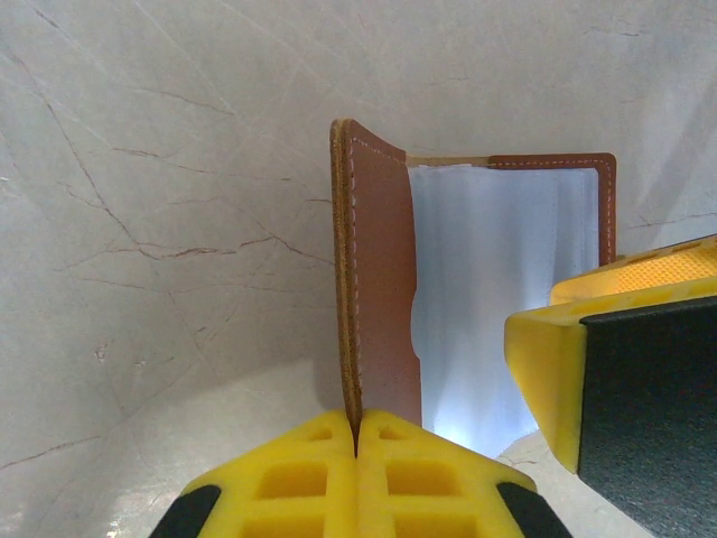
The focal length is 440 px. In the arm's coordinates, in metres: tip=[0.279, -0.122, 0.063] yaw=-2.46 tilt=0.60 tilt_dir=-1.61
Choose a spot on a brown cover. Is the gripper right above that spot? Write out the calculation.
Brown cover: pixel (374, 240)
Where the gripper would land: (293, 383)
Offset right in the image ~ 0.013 m
Offset up in the image ~ 0.043 m
Image right, in the arm's axes = (cos(yaw), sin(yaw)) = (cos(-2.46), sin(-2.46)) = (-0.777, -0.630)
Image up, in the arm's axes = (-sin(yaw), cos(yaw)) = (0.630, -0.777)
Move = offset right * image right + offset up * image up = 0.013 * (-0.777, -0.630) + 0.043 * (0.630, -0.777) = (0.017, -0.042) m
Target = tip + move = (0.279, -0.122) + (0.017, -0.042) = (0.296, -0.164) m
Distance to move = sqrt(0.017**2 + (-0.042)**2) = 0.045 m
Lined up (within 0.02 m)? 0.045 >= 0.02, so no
